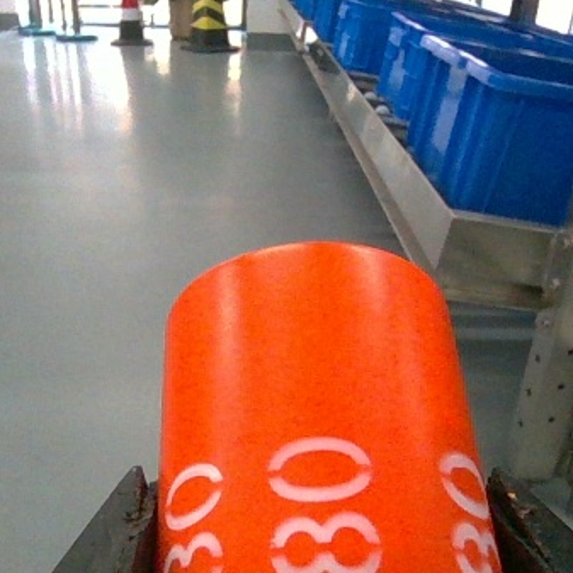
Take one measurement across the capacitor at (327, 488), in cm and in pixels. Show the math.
Real size ~ 3.8 cm
Endpoints: (158, 488), (483, 488)
Size in the image = 483 - 158 = 325 px
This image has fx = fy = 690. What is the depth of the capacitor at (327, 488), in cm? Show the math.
Depth = focal length * real size / size in the image = 690 * 3.8 / 325 = 8.1 cm
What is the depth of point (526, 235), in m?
0.793
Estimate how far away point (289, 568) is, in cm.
7.1
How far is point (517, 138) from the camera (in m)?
0.784
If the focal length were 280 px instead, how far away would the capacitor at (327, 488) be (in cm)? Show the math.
Depth = focal length * real size / size in the image = 280 * 3.8 / 325 = 3.3 cm
